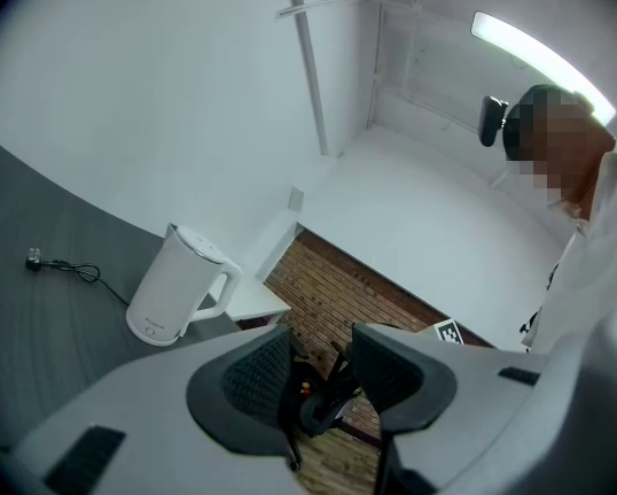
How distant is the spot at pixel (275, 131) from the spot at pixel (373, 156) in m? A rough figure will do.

About 1.2 meters

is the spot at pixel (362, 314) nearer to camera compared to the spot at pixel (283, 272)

Yep

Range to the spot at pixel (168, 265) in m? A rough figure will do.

About 0.3 meters

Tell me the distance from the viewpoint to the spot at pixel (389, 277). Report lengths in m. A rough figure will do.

About 1.3 meters

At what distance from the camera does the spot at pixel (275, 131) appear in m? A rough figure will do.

About 1.0 meters

